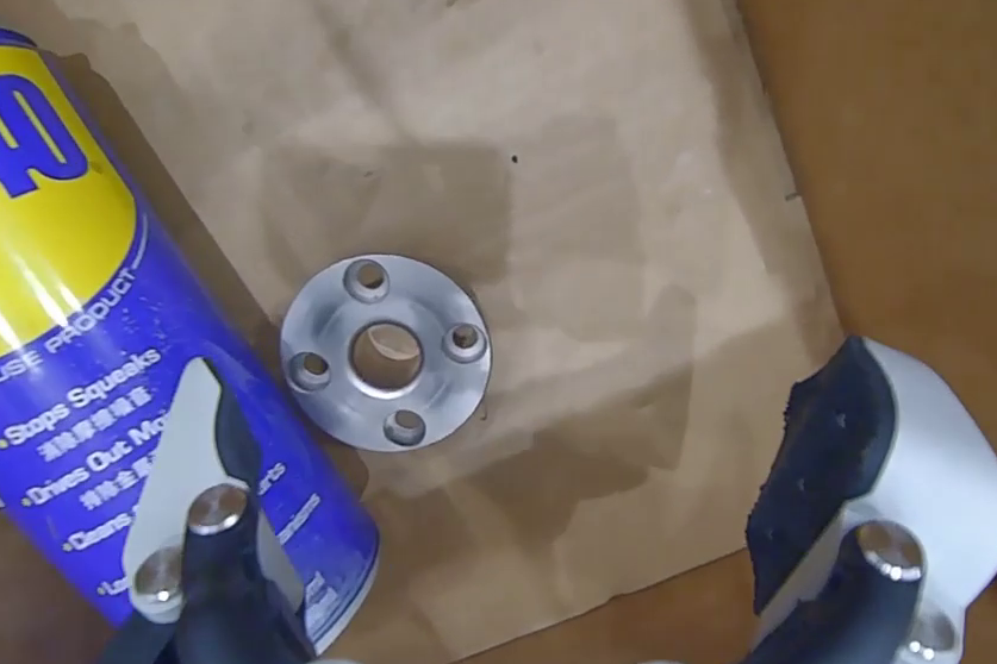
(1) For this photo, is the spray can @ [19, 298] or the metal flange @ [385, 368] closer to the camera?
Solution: The spray can.
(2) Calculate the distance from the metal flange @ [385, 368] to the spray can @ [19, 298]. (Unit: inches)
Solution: Roughly 3.1 inches.
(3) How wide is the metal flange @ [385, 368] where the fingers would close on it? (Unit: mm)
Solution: Roughly 55 millimeters.
